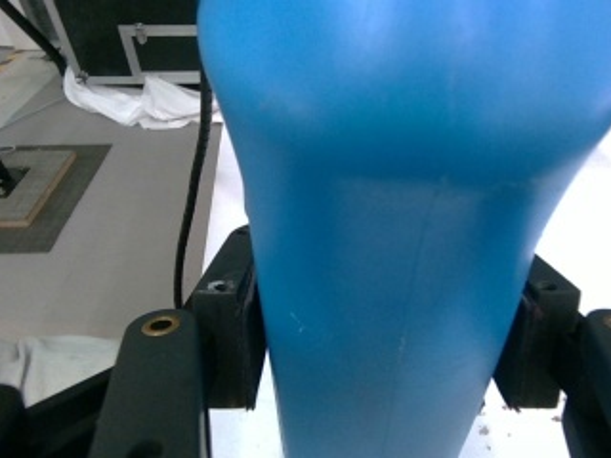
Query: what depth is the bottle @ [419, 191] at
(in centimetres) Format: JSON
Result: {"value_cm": 4.5}
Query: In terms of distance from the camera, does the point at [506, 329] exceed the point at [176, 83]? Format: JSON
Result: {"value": false}
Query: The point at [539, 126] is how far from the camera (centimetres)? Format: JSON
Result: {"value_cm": 4.0}
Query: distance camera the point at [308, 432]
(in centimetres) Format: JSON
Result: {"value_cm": 8.6}
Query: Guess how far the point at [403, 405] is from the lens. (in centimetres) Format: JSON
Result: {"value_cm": 7.3}
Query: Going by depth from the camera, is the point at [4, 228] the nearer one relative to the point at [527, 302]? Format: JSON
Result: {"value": false}
